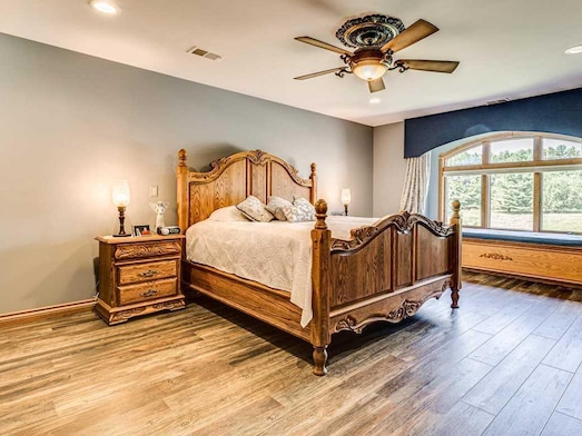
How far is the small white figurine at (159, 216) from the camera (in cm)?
369.9
